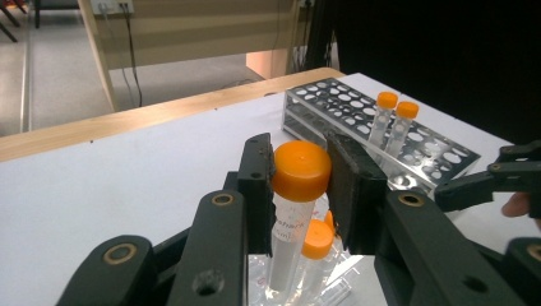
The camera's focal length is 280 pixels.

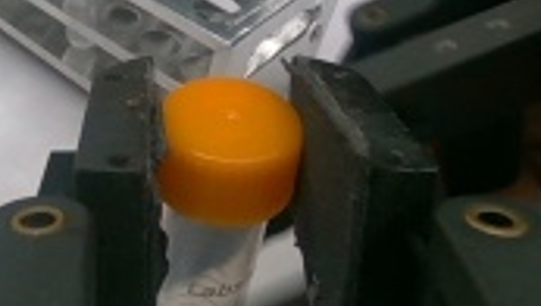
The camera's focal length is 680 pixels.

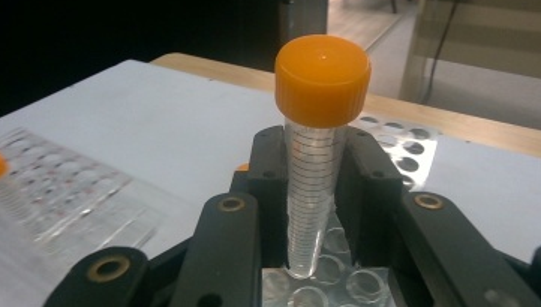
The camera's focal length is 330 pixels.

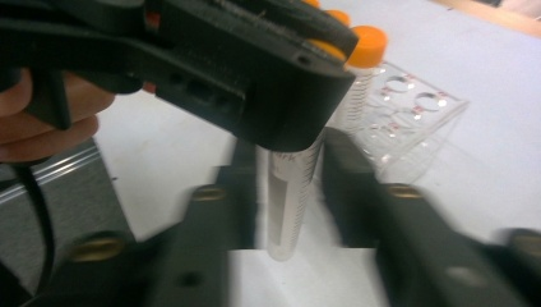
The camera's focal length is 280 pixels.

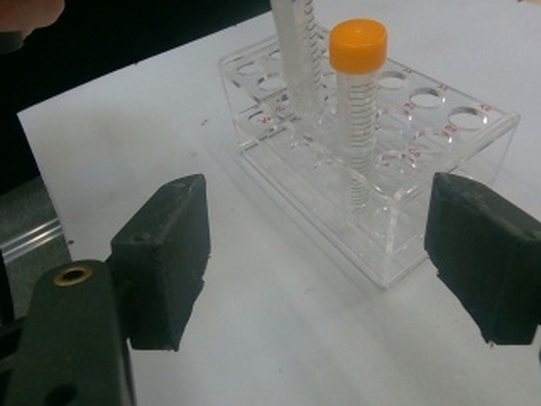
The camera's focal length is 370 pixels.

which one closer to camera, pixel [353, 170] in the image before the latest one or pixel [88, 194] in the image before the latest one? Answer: Pixel [353, 170] in the image before the latest one.
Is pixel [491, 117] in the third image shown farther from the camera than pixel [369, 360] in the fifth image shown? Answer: Yes.
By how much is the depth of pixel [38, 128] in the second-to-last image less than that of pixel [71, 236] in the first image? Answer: 6.8 inches.
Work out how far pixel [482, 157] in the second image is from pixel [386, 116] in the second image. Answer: 2.7 inches.
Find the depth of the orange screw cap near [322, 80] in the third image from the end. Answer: 2.4 inches.
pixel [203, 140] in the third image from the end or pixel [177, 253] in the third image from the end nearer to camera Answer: Pixel [177, 253] in the third image from the end.
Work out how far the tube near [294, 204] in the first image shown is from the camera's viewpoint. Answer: 4.0 inches.
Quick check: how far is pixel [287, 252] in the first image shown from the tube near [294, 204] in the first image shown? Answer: 1.2 inches.
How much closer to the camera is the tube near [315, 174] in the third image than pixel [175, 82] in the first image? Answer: 80.8 inches.
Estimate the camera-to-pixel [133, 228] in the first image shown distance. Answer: 11.4 inches.
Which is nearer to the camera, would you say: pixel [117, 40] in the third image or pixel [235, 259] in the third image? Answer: Pixel [235, 259] in the third image.
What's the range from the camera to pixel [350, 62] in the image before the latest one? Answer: 5.3 inches.
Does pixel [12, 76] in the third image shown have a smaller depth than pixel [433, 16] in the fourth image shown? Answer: No.
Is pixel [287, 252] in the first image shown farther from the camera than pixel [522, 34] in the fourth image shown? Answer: No.
